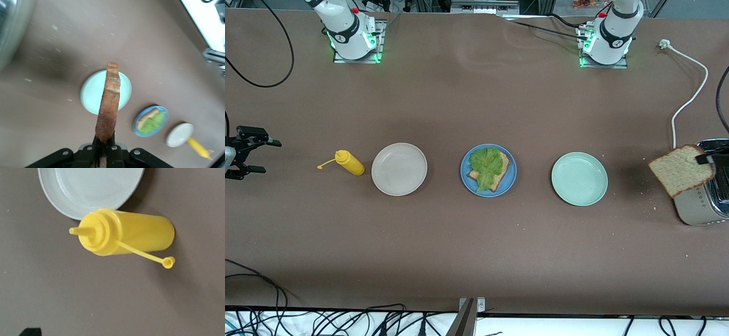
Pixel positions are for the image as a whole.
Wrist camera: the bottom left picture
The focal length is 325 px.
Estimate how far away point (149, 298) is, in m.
0.445
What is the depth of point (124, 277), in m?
0.464
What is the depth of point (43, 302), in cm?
52.9
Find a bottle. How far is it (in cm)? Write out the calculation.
Location: (130, 232)
Edges: (120, 254), (128, 212)
Span in pixels = √((128 − 120)² + (254 − 212)²) = 43 px
Actual span ≈ 4.4 cm
Distance = focal length × actual span / span in pixels = 325 × 4.4 / 43 = 33.3 cm
